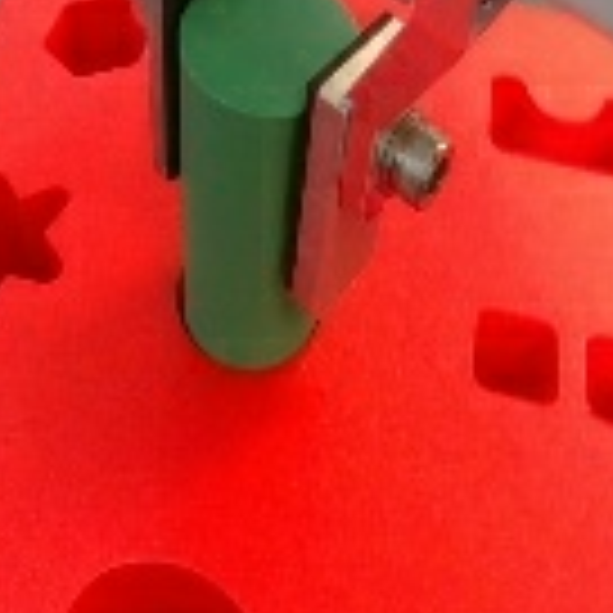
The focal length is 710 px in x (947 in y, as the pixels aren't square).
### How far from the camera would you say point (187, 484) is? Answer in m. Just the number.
0.141

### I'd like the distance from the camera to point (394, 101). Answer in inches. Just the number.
4.4

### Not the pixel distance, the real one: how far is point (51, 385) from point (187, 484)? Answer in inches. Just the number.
1.4

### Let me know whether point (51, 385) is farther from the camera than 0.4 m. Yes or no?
no

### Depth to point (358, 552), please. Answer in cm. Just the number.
13.8

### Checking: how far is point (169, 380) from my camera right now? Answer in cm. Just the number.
15.4

